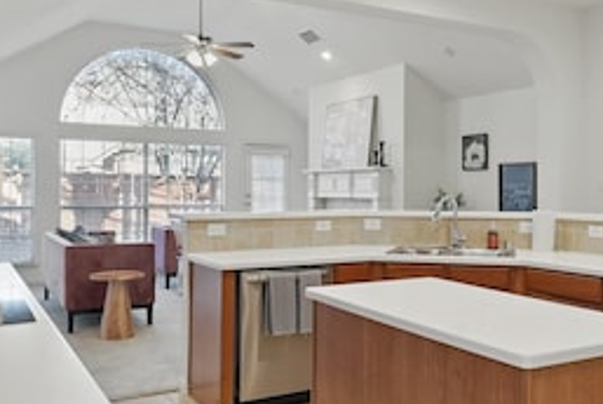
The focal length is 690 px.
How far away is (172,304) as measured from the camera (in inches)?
301

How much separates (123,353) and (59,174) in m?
5.52

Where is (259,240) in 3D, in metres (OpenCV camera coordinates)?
(-0.25, 0.25, 4.50)

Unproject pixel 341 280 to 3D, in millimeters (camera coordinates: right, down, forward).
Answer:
(250, 460, 4064)

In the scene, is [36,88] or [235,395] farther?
[36,88]

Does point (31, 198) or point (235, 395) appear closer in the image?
point (235, 395)

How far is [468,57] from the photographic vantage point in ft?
27.2

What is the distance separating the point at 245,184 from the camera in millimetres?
11678

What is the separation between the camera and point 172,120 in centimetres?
1123

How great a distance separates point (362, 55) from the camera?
947 centimetres

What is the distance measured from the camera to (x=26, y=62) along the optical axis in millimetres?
10013

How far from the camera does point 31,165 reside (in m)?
10.1

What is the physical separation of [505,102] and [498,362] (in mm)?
7459

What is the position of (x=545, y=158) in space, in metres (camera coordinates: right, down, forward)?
(2.19, -0.39, 5.96)

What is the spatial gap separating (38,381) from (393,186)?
26.7ft

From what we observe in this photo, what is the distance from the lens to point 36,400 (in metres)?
1.44

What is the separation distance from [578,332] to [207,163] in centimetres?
989

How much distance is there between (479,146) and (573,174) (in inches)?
130

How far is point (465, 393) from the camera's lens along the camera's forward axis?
191 cm

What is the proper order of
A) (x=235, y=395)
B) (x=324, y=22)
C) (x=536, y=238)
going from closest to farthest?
(x=235, y=395)
(x=536, y=238)
(x=324, y=22)

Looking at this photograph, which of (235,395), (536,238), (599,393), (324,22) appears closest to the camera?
(599,393)

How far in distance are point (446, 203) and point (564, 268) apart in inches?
47.4

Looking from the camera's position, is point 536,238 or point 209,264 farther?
point 536,238
